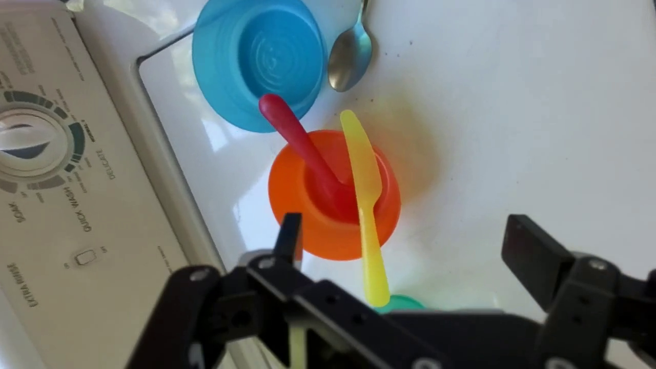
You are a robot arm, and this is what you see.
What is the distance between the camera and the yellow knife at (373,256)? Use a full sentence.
The yellow knife at (373,256) appears at a camera distance of 31.4 centimetres.

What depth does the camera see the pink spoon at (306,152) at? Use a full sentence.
Looking through the camera, the pink spoon at (306,152) is about 30.3 centimetres away.

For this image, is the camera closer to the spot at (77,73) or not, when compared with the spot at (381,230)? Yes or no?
No

